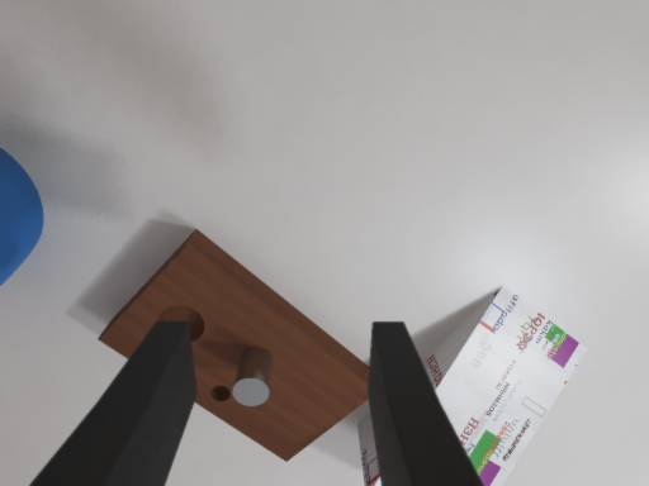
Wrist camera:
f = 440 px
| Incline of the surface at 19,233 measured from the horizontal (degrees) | 85 |
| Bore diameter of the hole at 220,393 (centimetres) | 0.9 |
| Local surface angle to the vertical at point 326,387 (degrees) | 90 |
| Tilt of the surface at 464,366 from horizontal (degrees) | 22 |
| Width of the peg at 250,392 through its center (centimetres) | 1.4 |
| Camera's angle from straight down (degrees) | 24 |
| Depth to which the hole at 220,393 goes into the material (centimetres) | 0.5 |
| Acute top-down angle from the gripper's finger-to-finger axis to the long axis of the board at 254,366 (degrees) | 44 |
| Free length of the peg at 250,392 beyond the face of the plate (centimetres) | 1.9 |
